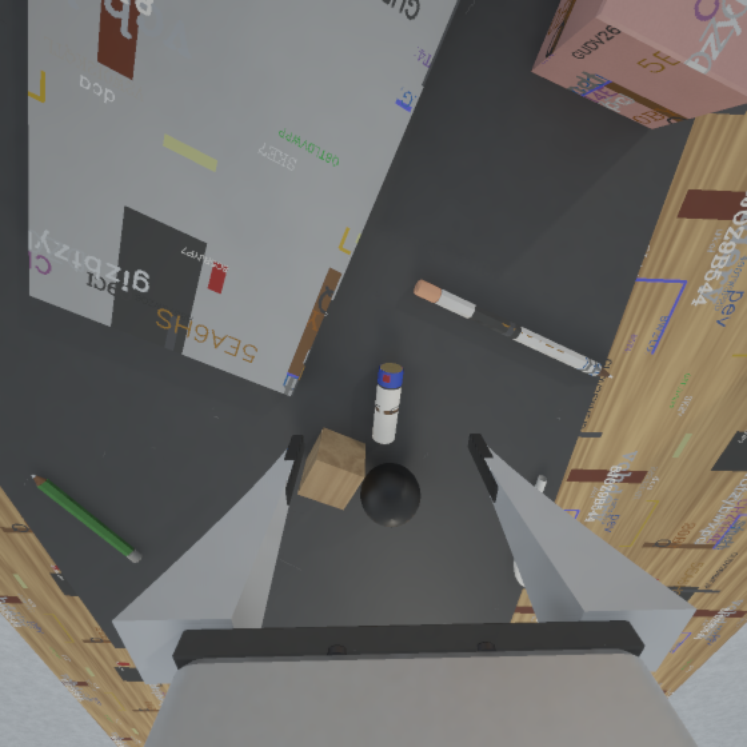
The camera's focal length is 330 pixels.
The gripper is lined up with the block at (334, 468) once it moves 1.2 inches left and 1.2 inches down.
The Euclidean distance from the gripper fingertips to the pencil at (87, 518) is 9.9 inches.
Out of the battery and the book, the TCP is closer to the battery.
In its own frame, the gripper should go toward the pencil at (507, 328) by 2.6 inches right and 1.9 inches up.
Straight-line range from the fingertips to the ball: 2.0 inches.
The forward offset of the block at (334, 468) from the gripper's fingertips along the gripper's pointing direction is 0.7 inches.
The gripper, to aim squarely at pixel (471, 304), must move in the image up.
